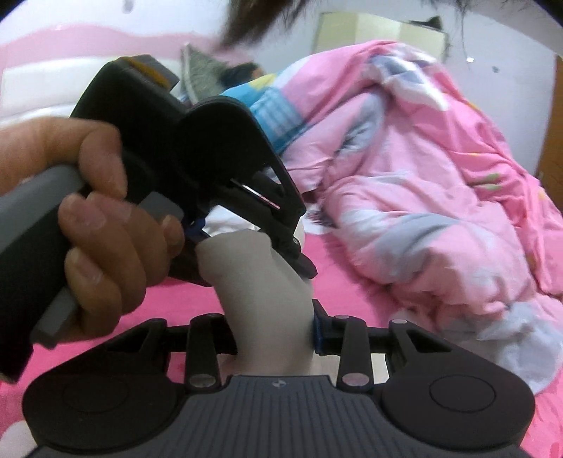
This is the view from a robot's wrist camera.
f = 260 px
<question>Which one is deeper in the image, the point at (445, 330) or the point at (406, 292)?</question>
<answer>point at (406, 292)</answer>
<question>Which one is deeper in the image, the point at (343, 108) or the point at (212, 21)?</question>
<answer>point at (212, 21)</answer>
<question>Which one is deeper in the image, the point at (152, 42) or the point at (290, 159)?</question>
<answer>point at (152, 42)</answer>
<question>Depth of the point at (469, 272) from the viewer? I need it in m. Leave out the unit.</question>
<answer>0.237</answer>
